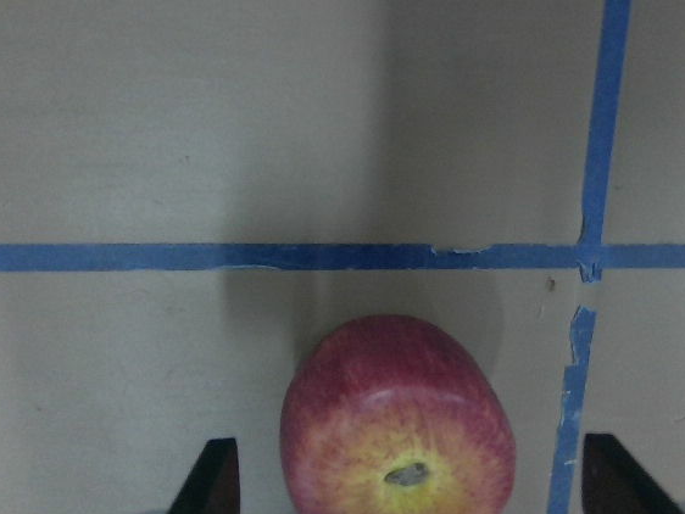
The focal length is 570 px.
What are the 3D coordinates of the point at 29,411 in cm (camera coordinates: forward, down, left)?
(21.4, 5.7, 11.5)

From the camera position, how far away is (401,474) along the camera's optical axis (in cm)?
16.2

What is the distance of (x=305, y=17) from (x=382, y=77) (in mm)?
32

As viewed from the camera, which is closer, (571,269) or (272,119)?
(272,119)

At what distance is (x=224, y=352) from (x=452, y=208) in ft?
0.330

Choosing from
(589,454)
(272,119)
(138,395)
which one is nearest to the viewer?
(589,454)

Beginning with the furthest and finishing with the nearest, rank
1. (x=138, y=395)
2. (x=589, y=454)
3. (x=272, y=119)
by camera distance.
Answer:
1. (x=138, y=395)
2. (x=272, y=119)
3. (x=589, y=454)

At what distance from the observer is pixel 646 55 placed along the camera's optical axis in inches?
7.79

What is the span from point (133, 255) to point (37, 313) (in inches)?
1.59

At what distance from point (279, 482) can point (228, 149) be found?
0.134 metres

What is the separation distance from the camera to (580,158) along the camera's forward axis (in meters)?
0.206

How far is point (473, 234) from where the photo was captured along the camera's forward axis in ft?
0.691

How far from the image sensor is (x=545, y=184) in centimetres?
20.7

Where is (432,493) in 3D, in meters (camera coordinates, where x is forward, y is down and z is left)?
(0.164, 0.068, -0.026)

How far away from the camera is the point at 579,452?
0.239 meters

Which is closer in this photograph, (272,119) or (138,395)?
(272,119)

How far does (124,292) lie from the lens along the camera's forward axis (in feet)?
0.674

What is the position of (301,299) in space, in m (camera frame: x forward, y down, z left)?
(0.211, 0.016, 0.015)

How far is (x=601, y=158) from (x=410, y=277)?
84 millimetres

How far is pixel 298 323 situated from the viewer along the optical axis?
0.214 m

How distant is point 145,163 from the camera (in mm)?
194

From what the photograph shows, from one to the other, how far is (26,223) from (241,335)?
0.273 ft
